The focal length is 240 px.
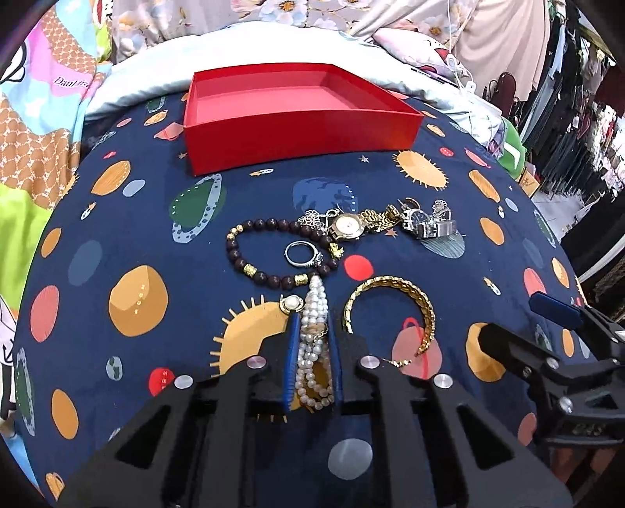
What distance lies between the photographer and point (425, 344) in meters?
0.128

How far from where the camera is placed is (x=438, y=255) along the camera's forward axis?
0.171 metres

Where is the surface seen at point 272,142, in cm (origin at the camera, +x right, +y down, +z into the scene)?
(-3.5, -9.6, 19.0)

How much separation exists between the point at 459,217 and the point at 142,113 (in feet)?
1.556

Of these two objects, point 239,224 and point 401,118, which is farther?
point 401,118

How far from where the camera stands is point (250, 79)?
1.023 ft

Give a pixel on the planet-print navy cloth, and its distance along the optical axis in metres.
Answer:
(117, 219), 0.151 metres

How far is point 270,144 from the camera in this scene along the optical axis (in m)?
0.190

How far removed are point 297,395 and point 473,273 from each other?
161 millimetres

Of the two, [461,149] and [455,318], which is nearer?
[455,318]

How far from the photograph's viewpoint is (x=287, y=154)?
0.673ft

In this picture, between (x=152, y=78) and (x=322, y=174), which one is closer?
(x=322, y=174)

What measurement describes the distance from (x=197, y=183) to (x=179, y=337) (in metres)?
0.129

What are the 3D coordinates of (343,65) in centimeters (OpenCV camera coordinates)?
(6.8, -41.2, 40.4)

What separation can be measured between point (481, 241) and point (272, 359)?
0.211 metres

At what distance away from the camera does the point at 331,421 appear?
10.0 centimetres

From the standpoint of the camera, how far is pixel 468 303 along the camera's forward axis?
5.86 inches

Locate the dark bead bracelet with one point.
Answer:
(270,254)

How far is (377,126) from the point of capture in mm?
208
